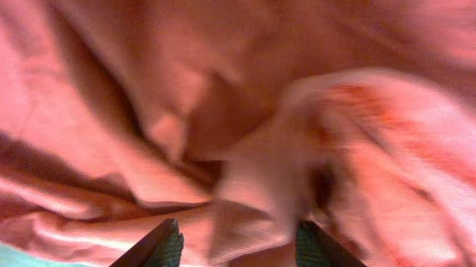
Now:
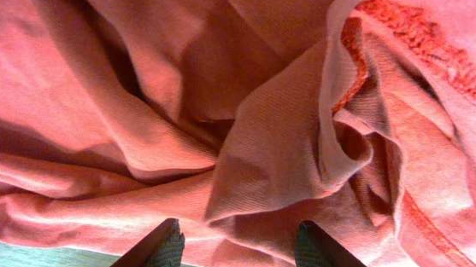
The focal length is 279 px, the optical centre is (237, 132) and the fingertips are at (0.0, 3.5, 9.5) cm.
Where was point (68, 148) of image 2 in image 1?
[87, 175]
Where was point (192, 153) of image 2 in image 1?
[189, 189]
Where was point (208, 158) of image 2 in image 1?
[202, 195]
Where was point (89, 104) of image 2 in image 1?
[105, 141]
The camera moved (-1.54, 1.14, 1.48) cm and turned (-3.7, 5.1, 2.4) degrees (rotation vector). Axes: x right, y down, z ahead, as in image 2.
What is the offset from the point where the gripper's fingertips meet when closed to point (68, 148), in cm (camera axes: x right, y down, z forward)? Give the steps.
Match in image 1: (87, 175)
Lens distortion: small
Without the rotation = (87, 175) rotated by (3.7, -5.1, -2.4) degrees = (57, 166)
Shift in y = 166 - 148 = 18 px
Pixels from centre = 166 - 132 = 34 px
Depth = (focal length * move down - pixels from centre * move ahead) / shift = (279 * 1.14 - 34 * 1.48) / 18 = (318.06 - 50.32) / 18 = 267.74 / 18 = 14.9 cm
Right of the camera = (x - centre x) * depth / focal length = (68 - 237) * 14.9 / 279 = -9.0 cm
Down from the camera = (y - centre y) * depth / focal length = (148 - 132) * 14.9 / 279 = 0.9 cm
From the fingertips = (right, down, depth) - fingertips = (-9.0, 0.9, 14.9) - (0.0, 3.5, 9.5) = (-9.0, -2.6, 5.4) cm
Between the fingers? no
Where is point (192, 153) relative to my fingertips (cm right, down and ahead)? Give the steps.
Match in image 1: (189, 189)
Lens distortion: small
Without the rotation = (189, 189) rotated by (3.7, -5.1, -2.4) degrees = (166, 174)
Shift in x = 166 - 192 = -26 px
Pixels from centre = 166 - 237 = -71 px
Depth = (focal length * move right - pixels from centre * move ahead) / shift = (279 * (-1.54) - (-71) * 1.48) / (-26) = (-429.66 - (-105.08)) / (-26) = -324.58 / (-26) = 12.5 cm
Right of the camera = (x - centre x) * depth / focal length = (192 - 237) * 12.5 / 279 = -2.0 cm
Down from the camera = (y - centre y) * depth / focal length = (153 - 132) * 12.5 / 279 = 0.9 cm
From the fingertips = (right, down, depth) - fingertips = (-2.0, 0.9, 12.5) - (0.0, 3.5, 9.5) = (-2.0, -2.6, 3.0) cm
Between the fingers? no
